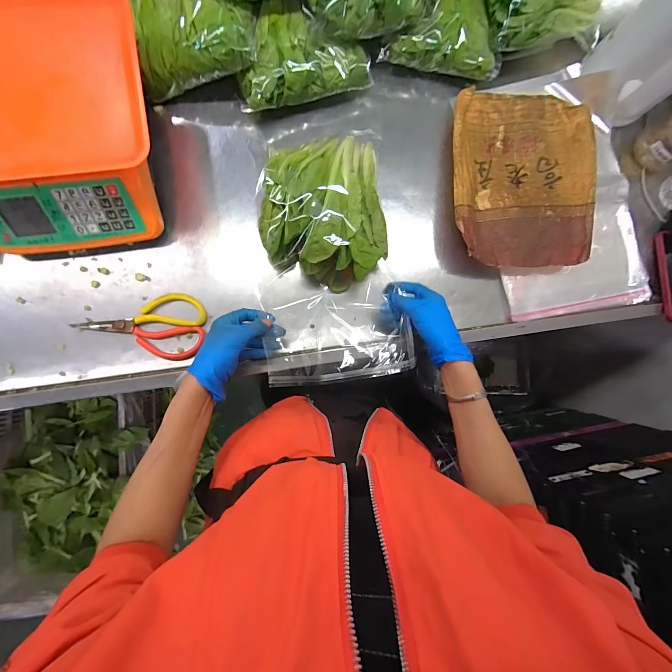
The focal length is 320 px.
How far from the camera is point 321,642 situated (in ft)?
0.527

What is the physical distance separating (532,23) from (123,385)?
813 millimetres

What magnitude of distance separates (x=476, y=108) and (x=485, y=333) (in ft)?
1.253

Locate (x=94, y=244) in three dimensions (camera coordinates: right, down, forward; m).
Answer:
(-0.354, -0.135, 0.476)

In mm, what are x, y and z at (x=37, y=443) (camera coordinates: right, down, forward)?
(-951, 344, 1032)

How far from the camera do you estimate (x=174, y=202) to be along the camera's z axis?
521 millimetres

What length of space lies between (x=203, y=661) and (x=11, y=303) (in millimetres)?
564

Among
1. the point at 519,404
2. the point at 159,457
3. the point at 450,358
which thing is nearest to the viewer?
the point at 159,457

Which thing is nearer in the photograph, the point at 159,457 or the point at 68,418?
the point at 159,457

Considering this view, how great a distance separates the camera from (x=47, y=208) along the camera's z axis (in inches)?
17.01

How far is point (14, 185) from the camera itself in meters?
0.407

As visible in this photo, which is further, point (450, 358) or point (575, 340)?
point (575, 340)

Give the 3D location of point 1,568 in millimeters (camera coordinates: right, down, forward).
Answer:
(-1016, 706, 986)

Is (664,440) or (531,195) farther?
(664,440)

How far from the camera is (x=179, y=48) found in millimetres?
446

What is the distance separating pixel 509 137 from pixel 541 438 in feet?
2.232

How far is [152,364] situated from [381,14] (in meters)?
0.610

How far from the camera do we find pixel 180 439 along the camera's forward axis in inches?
14.55

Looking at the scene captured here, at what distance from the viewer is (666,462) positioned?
22.65 inches

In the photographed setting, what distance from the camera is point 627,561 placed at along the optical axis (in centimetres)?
42.9

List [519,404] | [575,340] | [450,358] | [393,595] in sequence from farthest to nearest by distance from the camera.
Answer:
[519,404]
[575,340]
[450,358]
[393,595]

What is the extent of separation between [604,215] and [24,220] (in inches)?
35.84

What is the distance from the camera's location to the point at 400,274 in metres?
0.538
